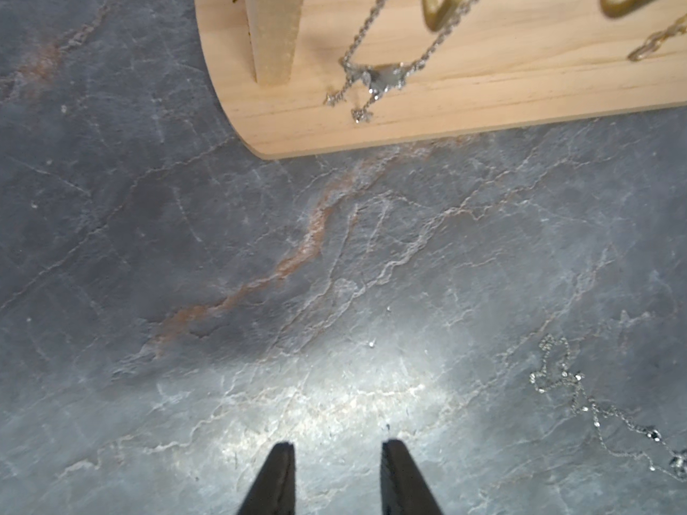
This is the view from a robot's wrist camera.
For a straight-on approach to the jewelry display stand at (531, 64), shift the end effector eight centimetres right and nine centimetres up.
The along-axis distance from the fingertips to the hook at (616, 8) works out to twelve centimetres.
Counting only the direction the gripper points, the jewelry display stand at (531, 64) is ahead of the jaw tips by eleven centimetres.
